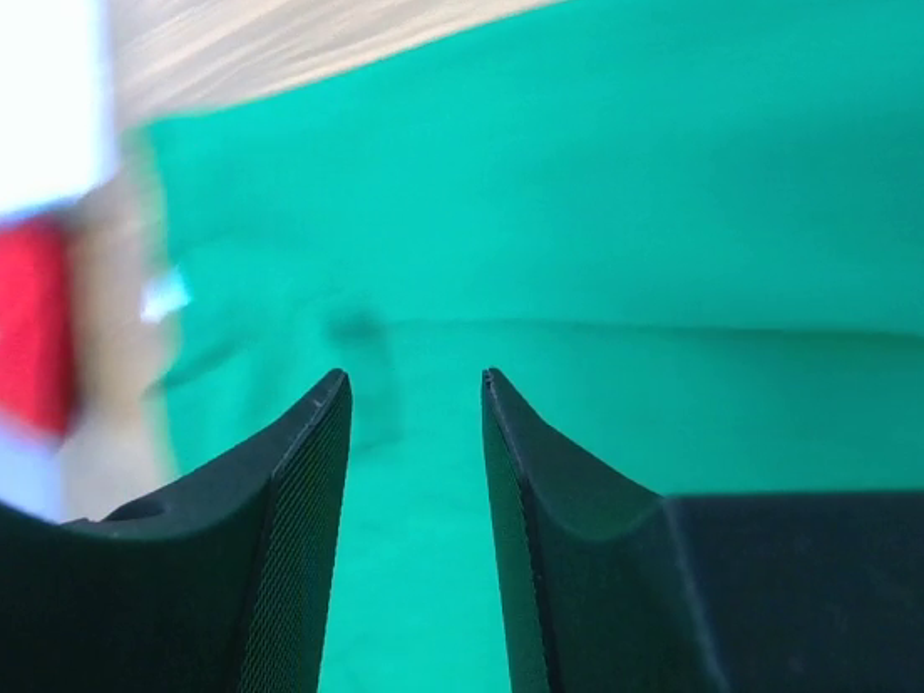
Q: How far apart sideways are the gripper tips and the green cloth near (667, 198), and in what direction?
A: right: 8.0 cm
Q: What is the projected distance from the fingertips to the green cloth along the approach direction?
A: 7.9 cm
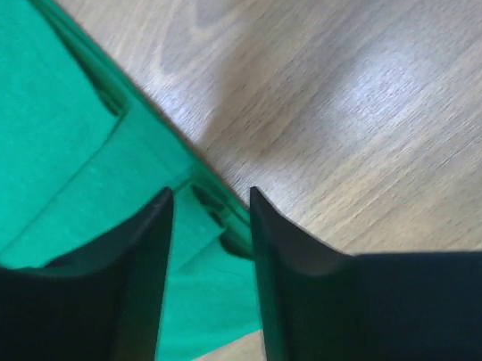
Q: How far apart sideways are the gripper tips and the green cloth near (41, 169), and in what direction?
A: left: 8.8 cm
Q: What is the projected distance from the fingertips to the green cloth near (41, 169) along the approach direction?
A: 2.7 cm
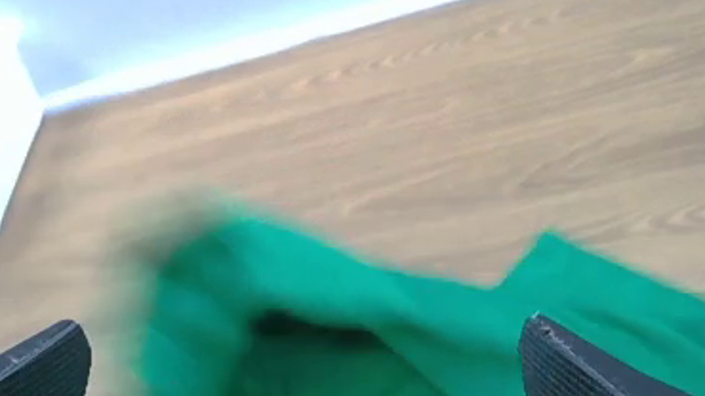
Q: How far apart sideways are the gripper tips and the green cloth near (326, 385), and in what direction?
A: right: 0.6 cm
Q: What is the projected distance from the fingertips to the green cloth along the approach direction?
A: 17.4 cm
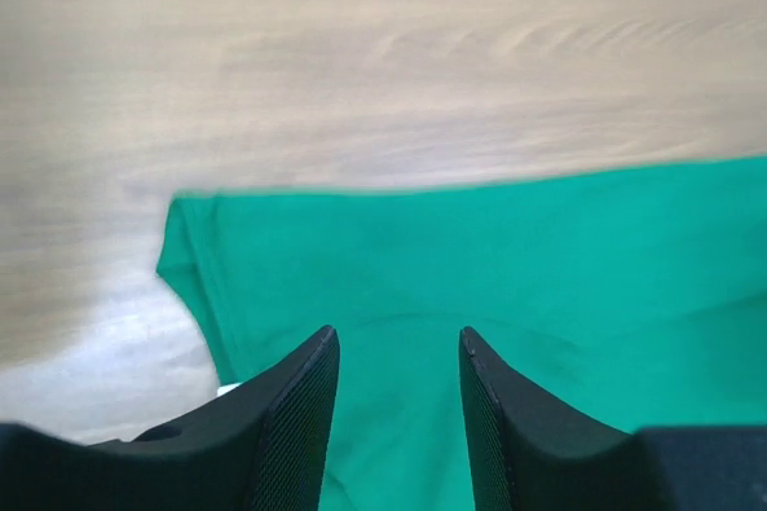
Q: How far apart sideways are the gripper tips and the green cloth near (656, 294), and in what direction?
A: right: 17.7 cm
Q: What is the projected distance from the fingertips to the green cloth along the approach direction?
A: 13.8 cm
